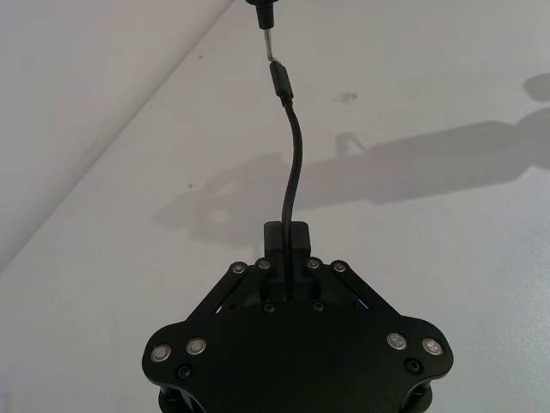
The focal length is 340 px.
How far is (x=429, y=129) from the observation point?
0.990 ft

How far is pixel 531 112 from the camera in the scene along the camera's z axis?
0.911ft

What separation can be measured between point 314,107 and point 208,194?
6.02 inches

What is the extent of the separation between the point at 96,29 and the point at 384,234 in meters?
0.510

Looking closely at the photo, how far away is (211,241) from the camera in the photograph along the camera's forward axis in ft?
1.047

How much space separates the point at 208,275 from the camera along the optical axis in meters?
0.296

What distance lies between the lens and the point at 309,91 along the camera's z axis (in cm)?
40.4

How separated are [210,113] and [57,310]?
12.04 inches

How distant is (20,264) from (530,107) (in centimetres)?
55.0

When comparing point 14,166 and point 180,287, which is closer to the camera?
point 180,287

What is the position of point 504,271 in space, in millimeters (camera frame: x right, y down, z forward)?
(149, 41, 217)

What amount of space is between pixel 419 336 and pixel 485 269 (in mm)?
148

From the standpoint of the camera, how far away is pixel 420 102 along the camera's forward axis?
32.6 cm

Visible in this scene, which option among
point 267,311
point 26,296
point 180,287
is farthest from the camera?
point 26,296

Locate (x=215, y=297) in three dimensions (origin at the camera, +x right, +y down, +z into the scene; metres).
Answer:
(-0.024, 0.037, 0.141)

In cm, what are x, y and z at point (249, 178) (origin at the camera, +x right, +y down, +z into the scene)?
(-2.6, -3.1, 35.9)

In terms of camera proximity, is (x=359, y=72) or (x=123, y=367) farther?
(x=359, y=72)

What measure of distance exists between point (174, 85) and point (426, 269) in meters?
0.511

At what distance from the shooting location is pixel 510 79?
306 millimetres

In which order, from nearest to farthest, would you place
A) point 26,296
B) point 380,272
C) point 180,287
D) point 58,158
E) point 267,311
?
point 267,311, point 380,272, point 180,287, point 26,296, point 58,158

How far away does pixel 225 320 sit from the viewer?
11.4cm

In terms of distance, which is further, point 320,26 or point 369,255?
point 320,26

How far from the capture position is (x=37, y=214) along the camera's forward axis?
0.426 meters
